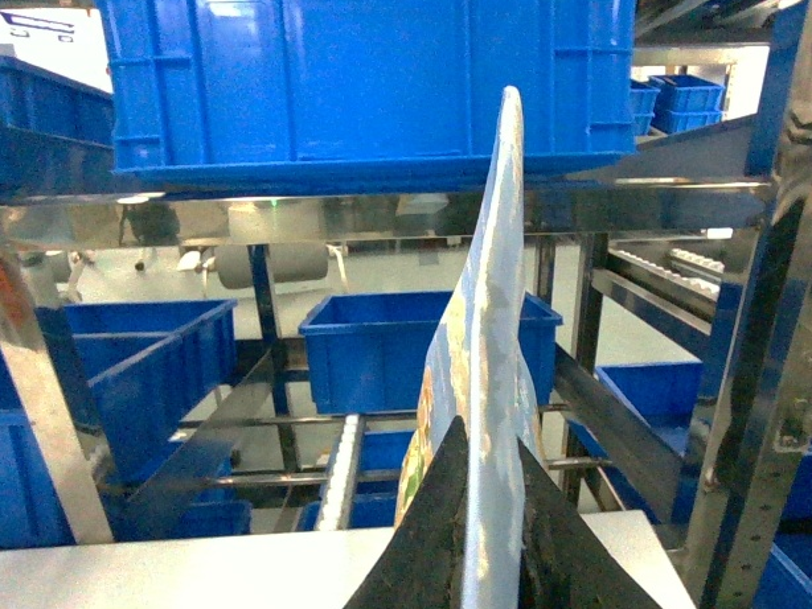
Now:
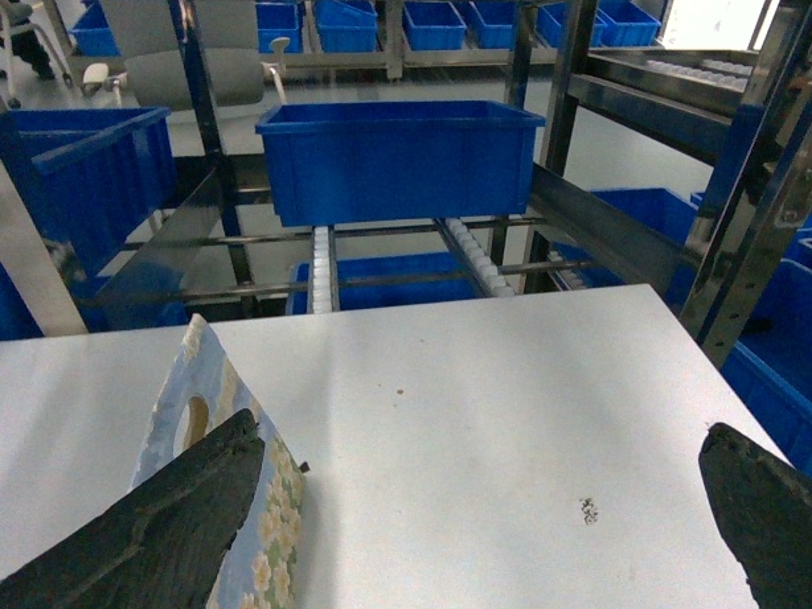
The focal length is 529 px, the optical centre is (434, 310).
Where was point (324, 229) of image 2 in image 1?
[355, 418]
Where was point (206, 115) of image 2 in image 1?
[267, 305]
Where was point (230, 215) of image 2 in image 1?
[280, 391]
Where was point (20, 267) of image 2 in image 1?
[66, 486]
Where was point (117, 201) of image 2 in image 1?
[176, 391]
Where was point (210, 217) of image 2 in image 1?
[262, 395]
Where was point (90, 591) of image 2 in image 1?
on the gripper
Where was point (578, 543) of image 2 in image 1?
out of view
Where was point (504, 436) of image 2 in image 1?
out of view
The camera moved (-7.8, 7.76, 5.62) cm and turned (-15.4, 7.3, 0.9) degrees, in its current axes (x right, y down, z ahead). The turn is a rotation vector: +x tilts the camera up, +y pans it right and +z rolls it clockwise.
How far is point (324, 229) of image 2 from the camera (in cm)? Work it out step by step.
In image 1: (355, 418)
Lens distortion: small
Without the rotation = (355, 418) rotated by (15.4, -7.3, -0.9) degrees = (287, 277)
Shift in y = 277 - 229 = 48 px
Pixels from centre = 277 - 310 = -33 px
Depth = (focal length × move down - pixels from centre × move ahead) / shift = (529 × 7.76 - (-33) × 5.62) / 48 = (4105.04 - (-185.46)) / 48 = 4290.5 / 48 = 89.4 cm
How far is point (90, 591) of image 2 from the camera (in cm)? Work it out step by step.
In image 1: it moves with the camera, so can't triangulate
Estimated depth ≈ 6.0 cm
